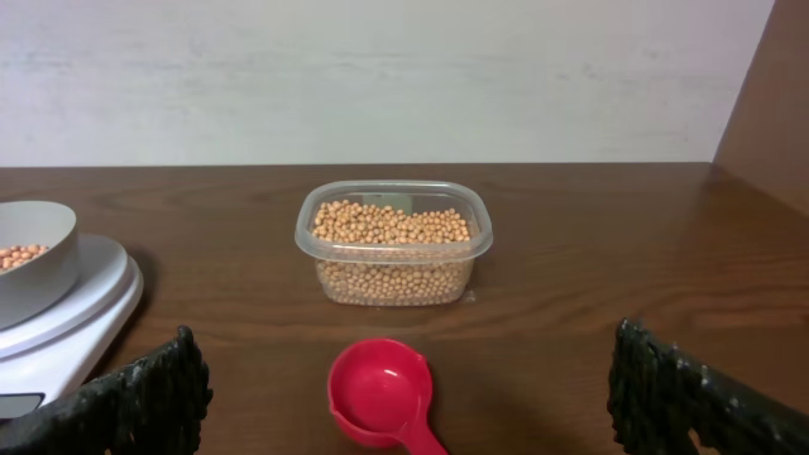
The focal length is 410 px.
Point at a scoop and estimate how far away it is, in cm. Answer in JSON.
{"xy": [381, 379], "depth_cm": 27.0}
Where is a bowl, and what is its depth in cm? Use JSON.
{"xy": [38, 221], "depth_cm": 32.9}
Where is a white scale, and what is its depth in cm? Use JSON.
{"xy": [54, 345], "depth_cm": 28.0}
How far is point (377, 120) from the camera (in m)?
0.585
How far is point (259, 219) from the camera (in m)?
0.475
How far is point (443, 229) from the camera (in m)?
0.367
